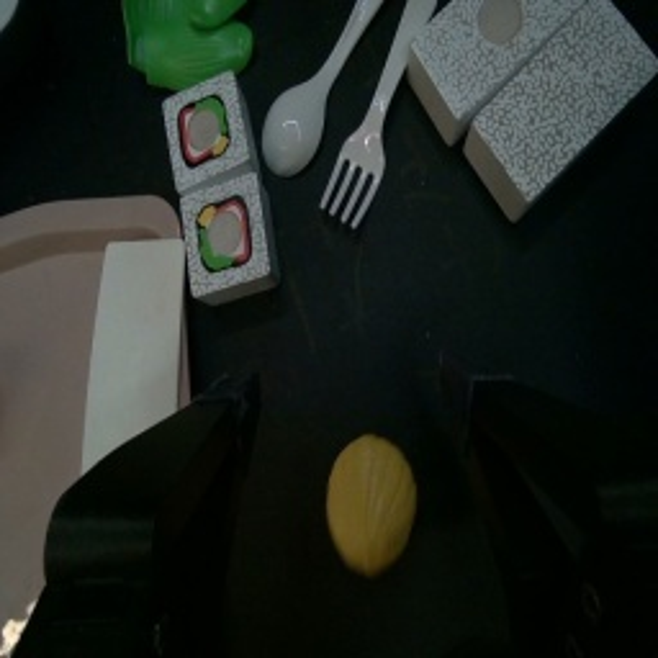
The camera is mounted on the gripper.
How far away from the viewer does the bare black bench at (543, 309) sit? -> Close to 0.17m.
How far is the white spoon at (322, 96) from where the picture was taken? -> The depth is 0.19m.
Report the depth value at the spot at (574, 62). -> Roughly 0.16m.
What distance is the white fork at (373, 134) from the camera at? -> Depth: 0.18m.
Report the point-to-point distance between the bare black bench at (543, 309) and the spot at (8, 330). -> I'd say 0.26m.
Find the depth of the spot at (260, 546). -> Roughly 0.17m.
